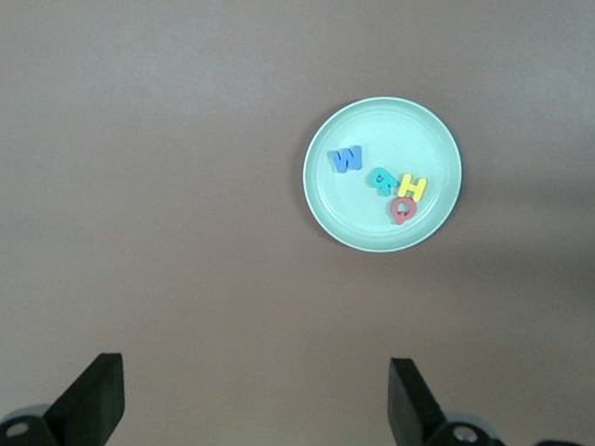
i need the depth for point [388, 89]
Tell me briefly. Close to 578 millimeters.
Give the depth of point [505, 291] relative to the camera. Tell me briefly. 629 millimeters from the camera.
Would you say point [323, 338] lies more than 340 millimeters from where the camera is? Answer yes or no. yes
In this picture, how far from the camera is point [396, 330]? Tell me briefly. Somewhere near 652 millimeters.
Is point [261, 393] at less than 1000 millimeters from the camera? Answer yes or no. yes
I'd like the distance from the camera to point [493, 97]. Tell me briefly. It's 572 millimeters away.
